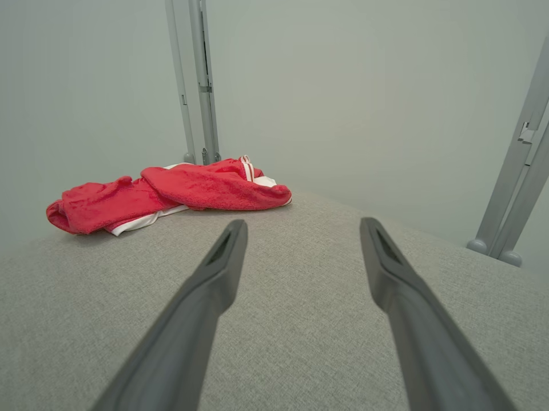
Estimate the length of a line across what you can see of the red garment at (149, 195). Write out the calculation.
Actual size ≈ 27.3 cm
Edges: (46, 210), (252, 182)
Size in the image = sqrt((252 - 46)^2 + (210 - 182)^2) = 208 px
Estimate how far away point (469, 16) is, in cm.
51.0
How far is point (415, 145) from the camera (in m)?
0.653
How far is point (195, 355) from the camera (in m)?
0.064
